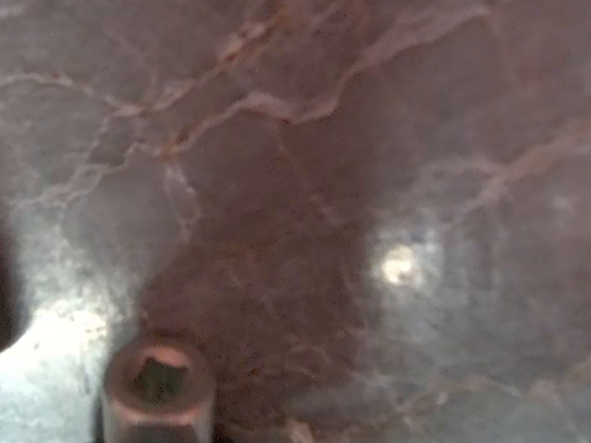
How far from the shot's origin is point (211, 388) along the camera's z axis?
80 millimetres

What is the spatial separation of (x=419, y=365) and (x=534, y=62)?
4.5 centimetres

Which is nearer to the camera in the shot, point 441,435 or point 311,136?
point 311,136

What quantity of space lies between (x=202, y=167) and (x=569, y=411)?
7.0 centimetres

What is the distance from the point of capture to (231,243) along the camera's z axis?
0.267 feet

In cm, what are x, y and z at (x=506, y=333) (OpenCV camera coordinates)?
(3.0, 1.5, 9.3)

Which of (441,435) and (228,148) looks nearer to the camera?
(228,148)

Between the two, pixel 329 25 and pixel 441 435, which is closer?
pixel 329 25

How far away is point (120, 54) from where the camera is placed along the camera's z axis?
67 millimetres

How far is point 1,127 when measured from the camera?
2.71 inches

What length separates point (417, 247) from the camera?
0.280ft

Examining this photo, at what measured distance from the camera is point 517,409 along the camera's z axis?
3.93 inches

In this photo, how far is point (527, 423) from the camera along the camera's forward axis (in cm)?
10.1

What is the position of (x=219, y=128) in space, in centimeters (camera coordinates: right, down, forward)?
(-1.1, -1.2, 7.4)

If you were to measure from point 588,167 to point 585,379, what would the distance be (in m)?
0.034

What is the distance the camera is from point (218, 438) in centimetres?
9.6

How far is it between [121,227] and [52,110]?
20 millimetres

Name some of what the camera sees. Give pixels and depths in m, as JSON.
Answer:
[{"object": "slim socket", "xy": [160, 393], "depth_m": 0.079}]
